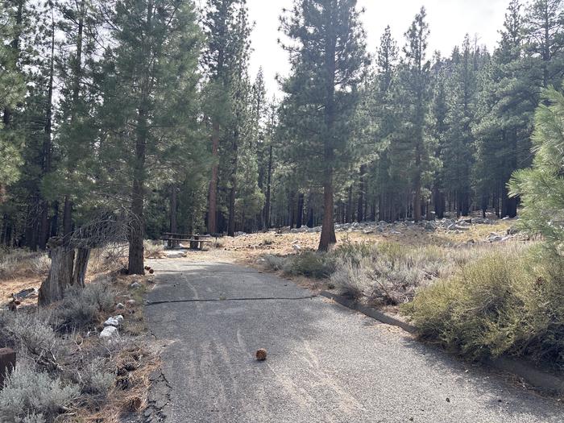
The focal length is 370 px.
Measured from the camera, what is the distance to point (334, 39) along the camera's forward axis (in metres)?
15.3

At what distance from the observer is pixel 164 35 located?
9.09 m

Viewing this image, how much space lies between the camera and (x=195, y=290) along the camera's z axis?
805 cm

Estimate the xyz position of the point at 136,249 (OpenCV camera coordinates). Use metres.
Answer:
(-3.83, 1.00, 9.66)

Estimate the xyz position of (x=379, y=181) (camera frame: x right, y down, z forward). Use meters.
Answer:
(10.11, -3.11, 38.16)

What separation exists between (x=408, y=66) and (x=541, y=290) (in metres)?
28.0

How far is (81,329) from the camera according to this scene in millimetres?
5121

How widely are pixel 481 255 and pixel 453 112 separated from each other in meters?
34.1

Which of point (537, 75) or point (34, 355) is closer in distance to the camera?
point (34, 355)

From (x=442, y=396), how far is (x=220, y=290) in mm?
5597

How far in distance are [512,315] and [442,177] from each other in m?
40.3

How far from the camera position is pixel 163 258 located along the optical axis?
15.4 m

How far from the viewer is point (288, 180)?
15680mm

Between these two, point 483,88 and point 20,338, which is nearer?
point 20,338

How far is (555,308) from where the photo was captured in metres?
3.60

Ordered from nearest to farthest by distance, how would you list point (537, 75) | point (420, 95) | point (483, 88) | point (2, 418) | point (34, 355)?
point (2, 418) < point (34, 355) < point (537, 75) < point (420, 95) < point (483, 88)

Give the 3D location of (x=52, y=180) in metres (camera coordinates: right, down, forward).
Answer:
(-5.25, -0.70, 8.38)

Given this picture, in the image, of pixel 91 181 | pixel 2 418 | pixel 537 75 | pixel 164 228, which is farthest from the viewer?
pixel 164 228

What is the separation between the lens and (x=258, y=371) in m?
3.76

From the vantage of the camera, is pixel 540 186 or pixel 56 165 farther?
pixel 56 165

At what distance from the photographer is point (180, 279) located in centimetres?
938

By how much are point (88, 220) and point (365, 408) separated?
8.22m

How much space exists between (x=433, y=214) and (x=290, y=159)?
2393 centimetres
